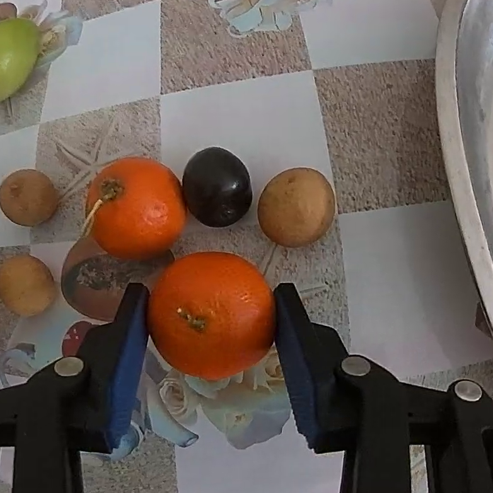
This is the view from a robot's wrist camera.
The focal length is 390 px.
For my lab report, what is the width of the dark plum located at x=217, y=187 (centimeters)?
2.3 cm
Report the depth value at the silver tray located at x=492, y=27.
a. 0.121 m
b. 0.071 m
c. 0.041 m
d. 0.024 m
a. 0.121 m
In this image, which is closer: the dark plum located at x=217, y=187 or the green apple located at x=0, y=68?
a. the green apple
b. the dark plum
b. the dark plum
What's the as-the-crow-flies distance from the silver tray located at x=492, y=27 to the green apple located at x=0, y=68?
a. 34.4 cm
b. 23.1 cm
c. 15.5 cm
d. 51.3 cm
b. 23.1 cm
